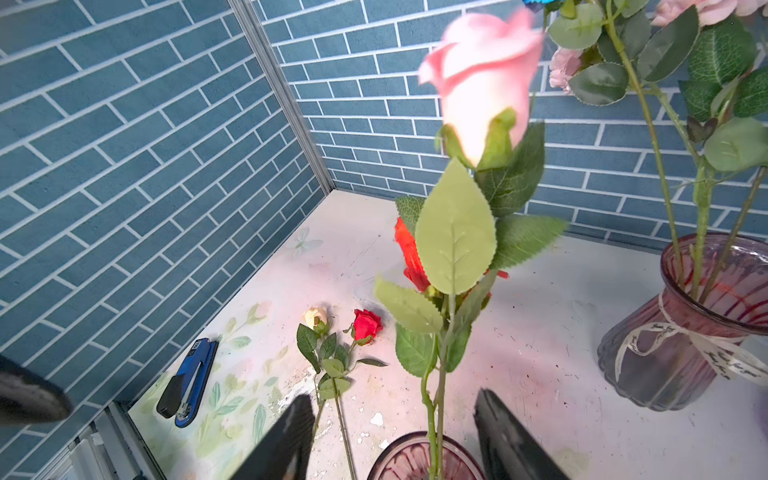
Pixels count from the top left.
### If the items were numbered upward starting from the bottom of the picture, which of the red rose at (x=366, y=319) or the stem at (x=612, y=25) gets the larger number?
the stem

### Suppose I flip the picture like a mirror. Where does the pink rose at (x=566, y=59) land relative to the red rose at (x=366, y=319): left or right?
left

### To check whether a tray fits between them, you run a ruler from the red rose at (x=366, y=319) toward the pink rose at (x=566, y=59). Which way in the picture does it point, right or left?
right

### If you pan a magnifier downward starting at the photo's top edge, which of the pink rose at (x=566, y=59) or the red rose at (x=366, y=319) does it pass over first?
the pink rose

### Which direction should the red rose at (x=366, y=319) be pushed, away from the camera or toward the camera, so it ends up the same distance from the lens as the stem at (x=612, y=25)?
toward the camera

